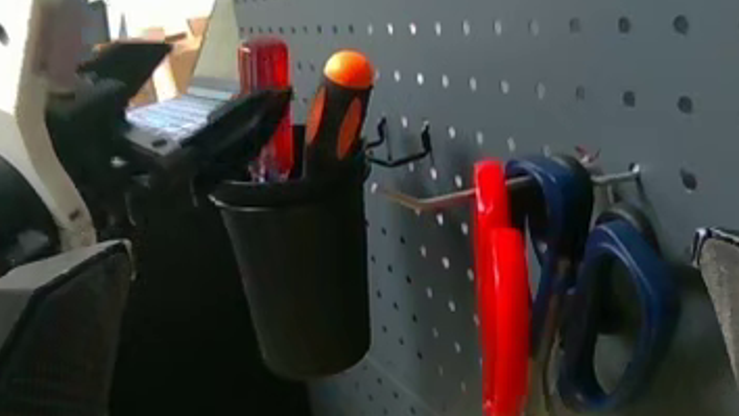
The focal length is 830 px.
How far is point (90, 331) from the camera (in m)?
0.091
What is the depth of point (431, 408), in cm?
50.0
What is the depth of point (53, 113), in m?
0.285
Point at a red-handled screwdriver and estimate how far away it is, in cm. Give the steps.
Pixel: (337, 116)
Edges: (323, 171), (353, 52)
Size in the image = √((353 − 323)² + (171 − 52)²) = 123 px
Actual size ≈ 5.6 cm
Depth = focal length × actual size ÷ size in the image = 830 × 5.6 ÷ 123 = 37.8 cm
